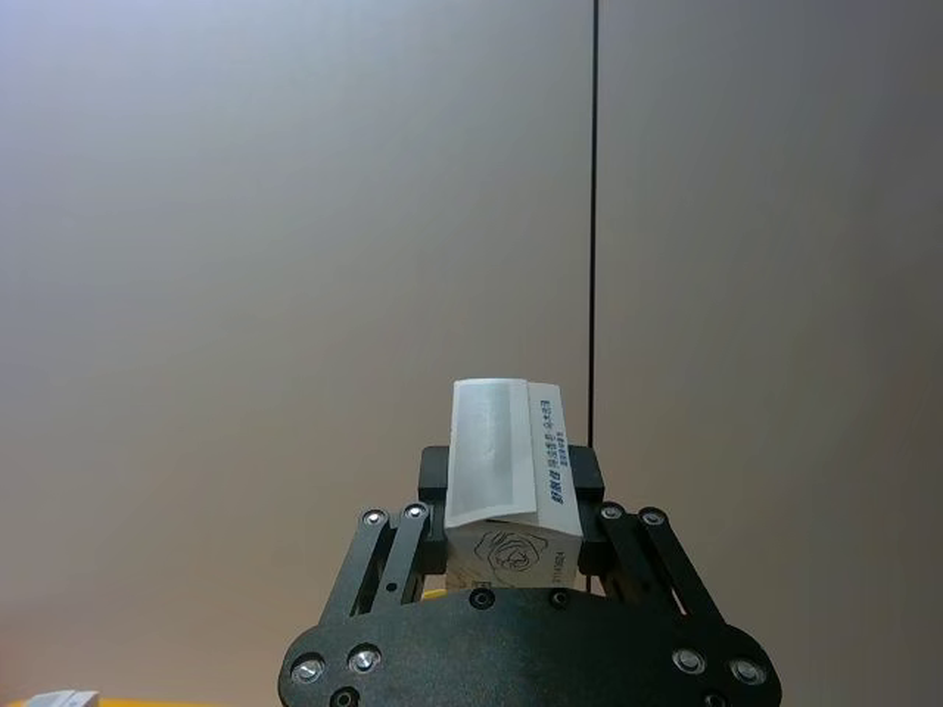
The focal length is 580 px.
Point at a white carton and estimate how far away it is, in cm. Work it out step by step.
Location: (512, 514)
Endpoints: (449, 484), (572, 481)
Size in the image = sqrt((572 - 449)^2 + (484 - 481)^2) = 123 px
Real size ≈ 3.3 cm
Depth = focal length * real size / size in the image = 580 * 3.3 / 123 = 15.6 cm
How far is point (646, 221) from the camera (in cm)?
45.9
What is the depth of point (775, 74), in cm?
45.6
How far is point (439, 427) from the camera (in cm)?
45.8
